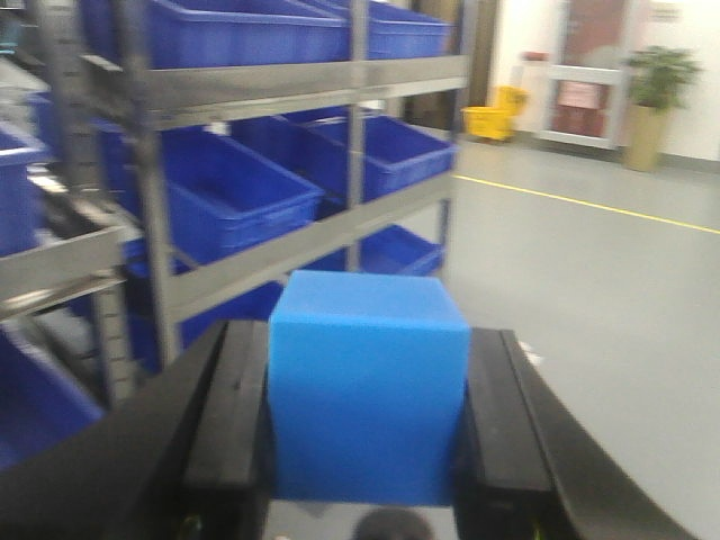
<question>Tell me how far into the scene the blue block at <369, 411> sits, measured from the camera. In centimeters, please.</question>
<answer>The blue block at <369, 411> sits about 9.3 cm away.</answer>
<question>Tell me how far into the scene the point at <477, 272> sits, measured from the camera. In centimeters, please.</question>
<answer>The point at <477, 272> sits about 289.9 cm away.</answer>
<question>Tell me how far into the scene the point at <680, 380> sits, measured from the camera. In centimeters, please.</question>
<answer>The point at <680, 380> sits about 216.4 cm away.</answer>
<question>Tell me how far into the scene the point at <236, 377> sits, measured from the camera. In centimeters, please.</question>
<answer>The point at <236, 377> sits about 9.4 cm away.</answer>
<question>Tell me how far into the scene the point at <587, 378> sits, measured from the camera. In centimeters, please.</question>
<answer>The point at <587, 378> sits about 208.5 cm away.</answer>
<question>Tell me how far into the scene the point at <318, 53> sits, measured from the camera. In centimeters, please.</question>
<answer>The point at <318, 53> sits about 131.6 cm away.</answer>
